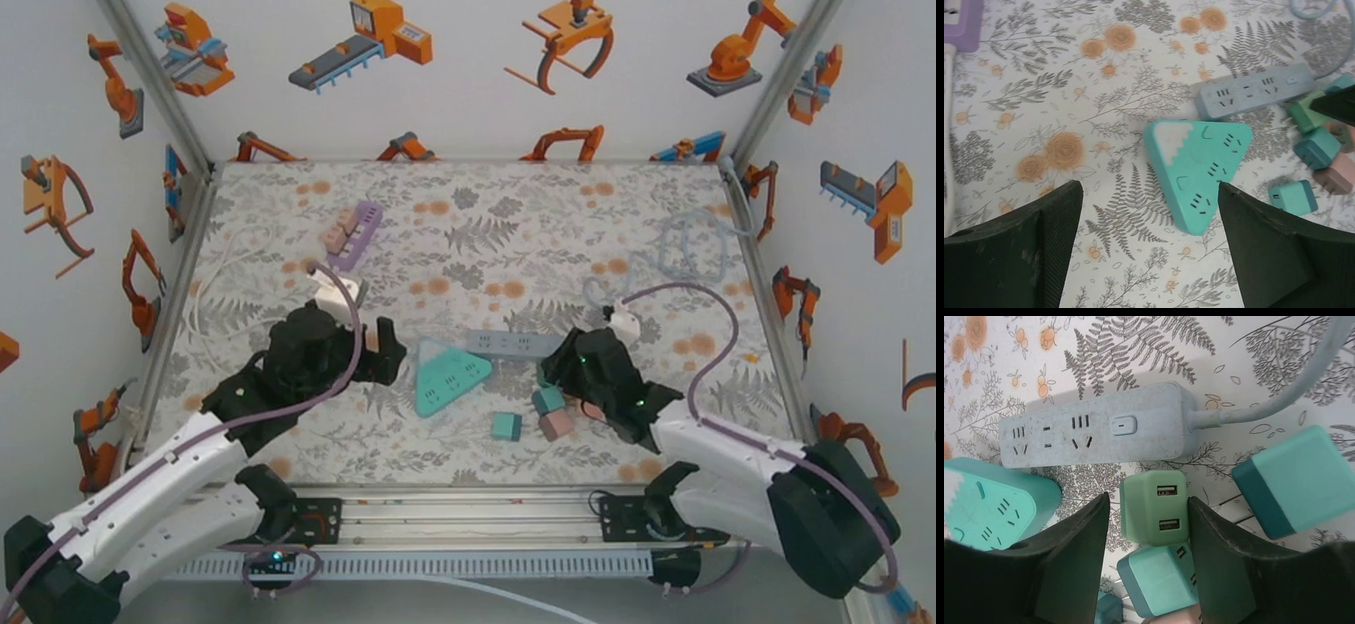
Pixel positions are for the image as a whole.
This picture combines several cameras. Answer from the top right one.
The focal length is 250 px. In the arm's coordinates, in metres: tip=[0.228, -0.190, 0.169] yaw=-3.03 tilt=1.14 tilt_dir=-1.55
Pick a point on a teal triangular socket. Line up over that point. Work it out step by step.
Teal triangular socket: pixel (1197, 170)
Spot straight below the gripper: (1124, 204)
Offset right in the picture ≈ 0.078 m
Offset up in the picture ≈ 0.037 m
Picture right, in the arm's axes = (cos(yaw), sin(yaw)) = (cos(-3.03), sin(-3.03)) = (-0.994, -0.111)
Picture up, in the arm's axes = (-sin(yaw), cos(yaw)) = (0.111, -0.994)
Move = offset right * picture right + offset up * picture up = 0.078 * (-0.994, -0.111) + 0.037 * (0.111, -0.994) = (-0.073, -0.045) m
New position = tip + move = (0.228, -0.190) + (-0.073, -0.045) = (0.155, -0.235) m
Length of the move = sqrt((-0.073)^2 + (-0.045)^2) = 0.086 m
Lined up to begin with (within 0.02 m)? 0.086 >= 0.02, so no
